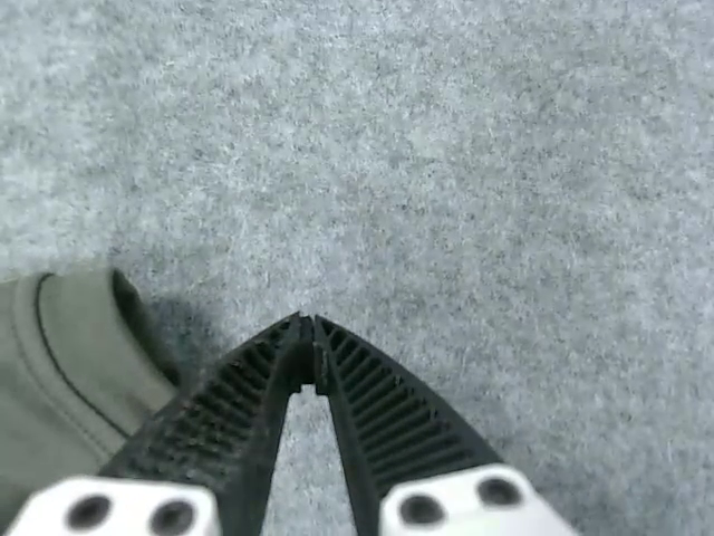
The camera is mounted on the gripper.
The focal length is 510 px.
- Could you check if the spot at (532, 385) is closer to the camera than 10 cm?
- Nope
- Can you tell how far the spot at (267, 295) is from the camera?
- Around 17.7 cm
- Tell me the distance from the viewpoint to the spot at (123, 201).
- Around 18.0 cm
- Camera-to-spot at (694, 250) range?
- Around 19.0 cm
